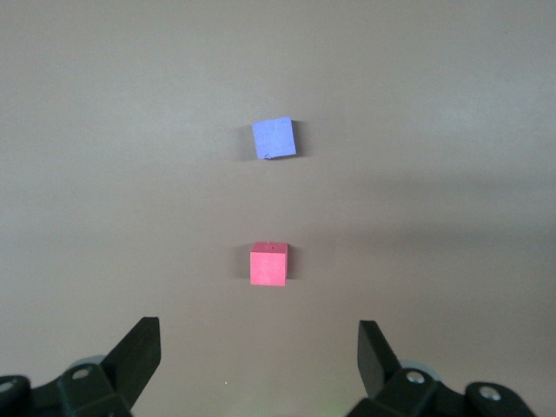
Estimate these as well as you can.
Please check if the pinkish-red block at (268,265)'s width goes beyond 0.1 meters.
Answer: no
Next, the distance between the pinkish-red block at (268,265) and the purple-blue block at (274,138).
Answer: approximately 0.212 meters
